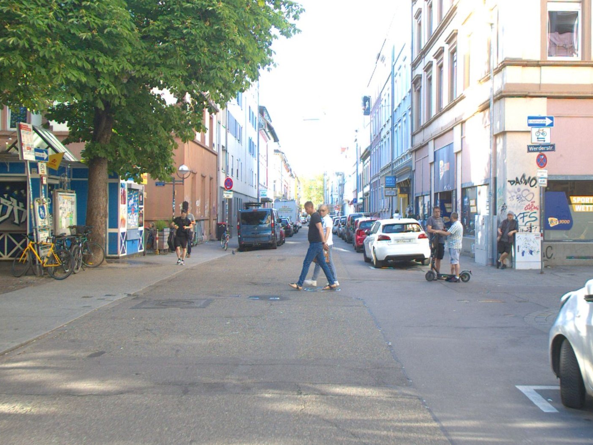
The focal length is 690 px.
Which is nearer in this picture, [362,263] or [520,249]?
[520,249]

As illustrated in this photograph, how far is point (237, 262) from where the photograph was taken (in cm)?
2302

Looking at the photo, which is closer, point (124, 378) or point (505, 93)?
point (124, 378)

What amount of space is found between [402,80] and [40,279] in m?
32.3

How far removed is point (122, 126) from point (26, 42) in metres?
8.10

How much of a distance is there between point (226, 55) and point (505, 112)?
9077 mm

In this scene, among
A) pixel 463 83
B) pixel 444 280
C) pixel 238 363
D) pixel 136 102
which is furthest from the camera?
pixel 463 83

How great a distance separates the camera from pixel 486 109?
22606mm

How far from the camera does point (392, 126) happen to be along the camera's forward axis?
161 ft

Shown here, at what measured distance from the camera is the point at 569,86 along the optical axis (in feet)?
66.6

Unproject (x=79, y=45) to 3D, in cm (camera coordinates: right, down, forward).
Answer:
(-463, -360, 1483)

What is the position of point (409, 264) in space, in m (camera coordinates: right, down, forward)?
(3.73, 1.32, 22.45)

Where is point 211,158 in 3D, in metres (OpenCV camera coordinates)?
(-4.95, -3.56, 40.26)

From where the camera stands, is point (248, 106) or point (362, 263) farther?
point (248, 106)

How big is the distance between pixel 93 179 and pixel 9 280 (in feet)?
15.8

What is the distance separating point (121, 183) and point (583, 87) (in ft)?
48.4

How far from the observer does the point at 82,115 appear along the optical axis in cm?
2120

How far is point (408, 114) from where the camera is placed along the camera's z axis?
1619 inches

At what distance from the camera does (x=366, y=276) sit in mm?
17731

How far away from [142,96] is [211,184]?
22015 mm

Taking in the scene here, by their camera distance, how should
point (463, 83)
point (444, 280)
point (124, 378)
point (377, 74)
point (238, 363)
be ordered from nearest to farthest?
point (124, 378) < point (238, 363) < point (444, 280) < point (463, 83) < point (377, 74)

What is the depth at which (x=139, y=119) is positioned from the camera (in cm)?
1929

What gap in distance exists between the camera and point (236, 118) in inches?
2104
